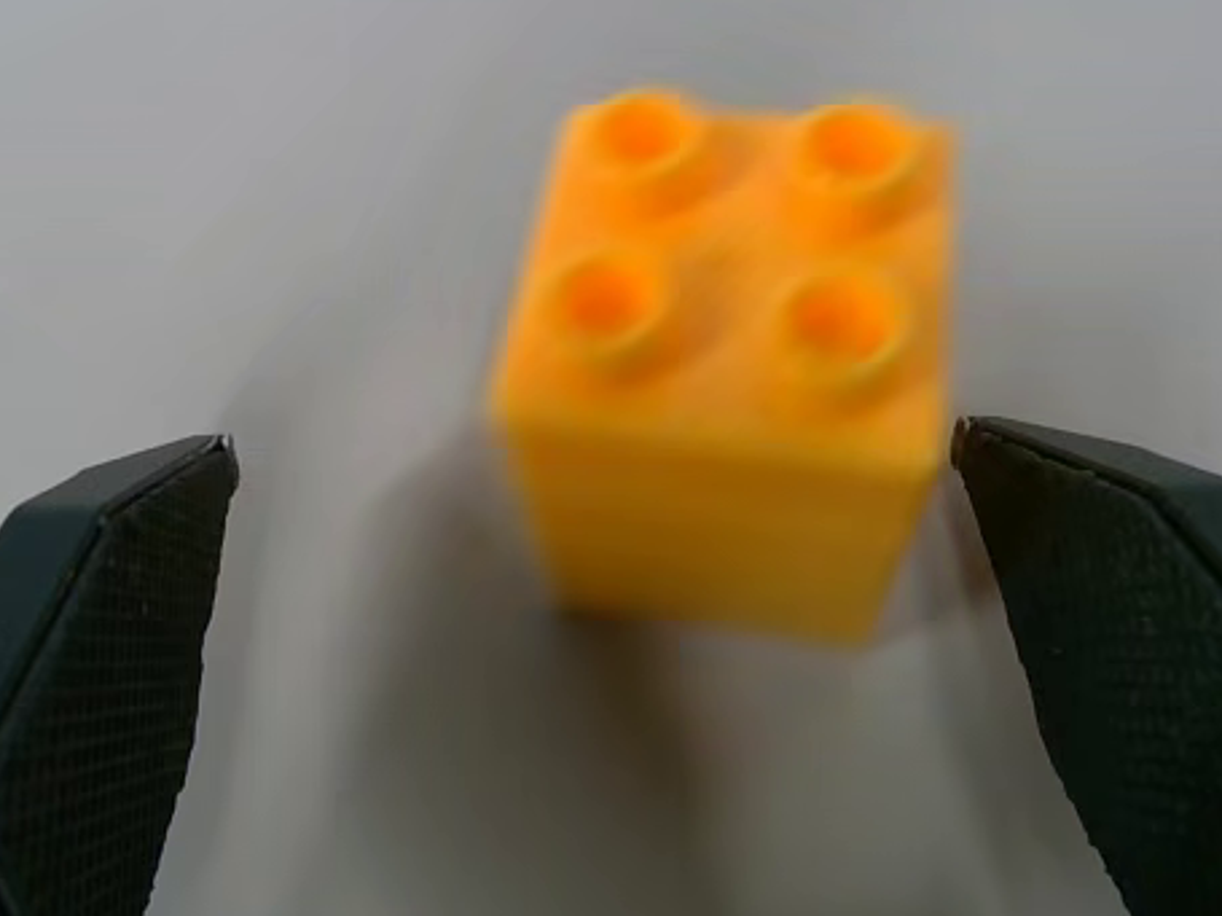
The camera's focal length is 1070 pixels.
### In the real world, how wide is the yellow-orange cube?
1.3 inches or so.

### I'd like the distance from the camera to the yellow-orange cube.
Estimated at 3.1 inches.

